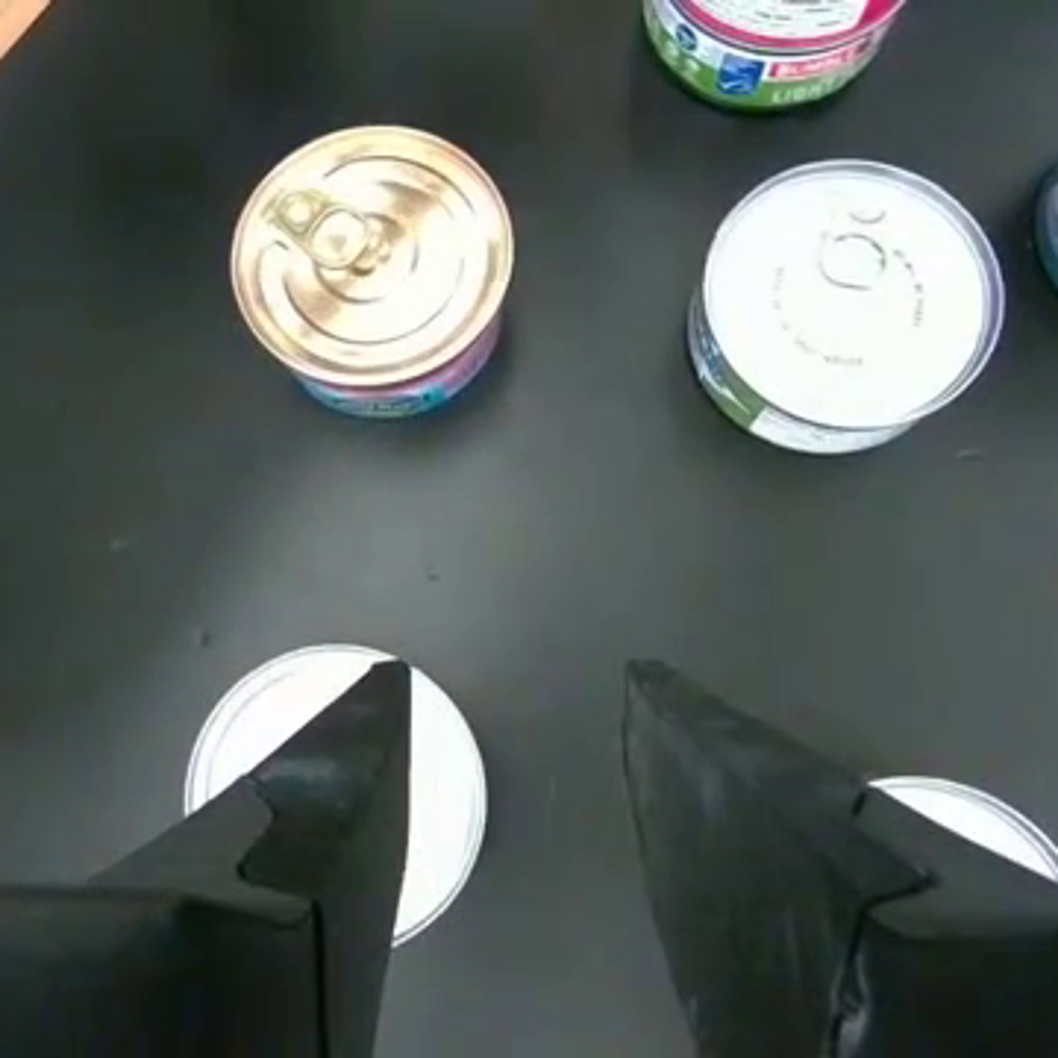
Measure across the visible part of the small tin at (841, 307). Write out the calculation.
Physical size ≈ 8.5 cm
Edge pixels: (707, 267), (989, 352)
Size in the image = √((989 − 707)² + (352 − 267)²) = 295 px
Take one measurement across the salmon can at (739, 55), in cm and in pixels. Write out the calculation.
Physical size ≈ 6.9 cm
Edge pixels: (659, 55), (874, 55)
Size in the image = 874 − 659 = 215 px
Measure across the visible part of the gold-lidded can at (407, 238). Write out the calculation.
Physical size ≈ 8.4 cm
Edge pixels: (282, 364), (477, 169)
Size in the image = √((477 − 282)² + (364 − 169)²) = 276 px
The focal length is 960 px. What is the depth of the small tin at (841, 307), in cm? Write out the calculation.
Distance from the camera = focal length × physical size / size in the image = 960 × 8.5 / 295 = 27.7 cm
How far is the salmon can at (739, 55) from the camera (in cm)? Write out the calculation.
Distance from the camera = focal length × physical size / size in the image = 960 × 6.9 / 215 = 30.8 cm
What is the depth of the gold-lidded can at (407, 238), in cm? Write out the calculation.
Distance from the camera = focal length × physical size / size in the image = 960 × 8.4 / 276 = 29.2 cm
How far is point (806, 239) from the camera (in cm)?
28.6
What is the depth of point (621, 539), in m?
0.31
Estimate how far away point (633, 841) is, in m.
0.29
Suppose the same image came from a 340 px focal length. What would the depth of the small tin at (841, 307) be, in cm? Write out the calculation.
Distance from the camera = focal length × physical size / size in the image = 340 × 8.5 / 295 = 9.8 cm
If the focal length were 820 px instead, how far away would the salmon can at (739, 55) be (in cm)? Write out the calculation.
Distance from the camera = focal length × physical size / size in the image = 820 × 6.9 / 215 = 26.3 cm
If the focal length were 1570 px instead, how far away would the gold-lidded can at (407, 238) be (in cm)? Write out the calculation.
Distance from the camera = focal length × physical size / size in the image = 1570 × 8.4 / 276 = 47.8 cm
